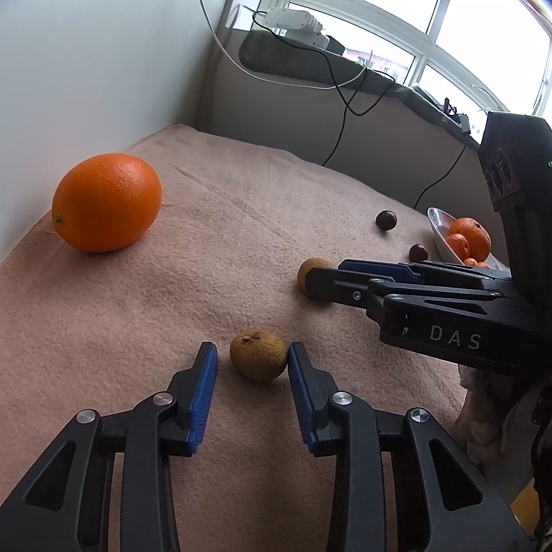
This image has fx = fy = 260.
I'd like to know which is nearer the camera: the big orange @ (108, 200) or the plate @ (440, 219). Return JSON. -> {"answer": "big orange"}
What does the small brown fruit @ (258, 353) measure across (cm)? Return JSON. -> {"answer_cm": 2.6}
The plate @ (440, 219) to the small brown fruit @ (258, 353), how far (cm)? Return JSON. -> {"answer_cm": 36.7}
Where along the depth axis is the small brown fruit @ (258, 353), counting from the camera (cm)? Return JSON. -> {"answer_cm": 11.2}
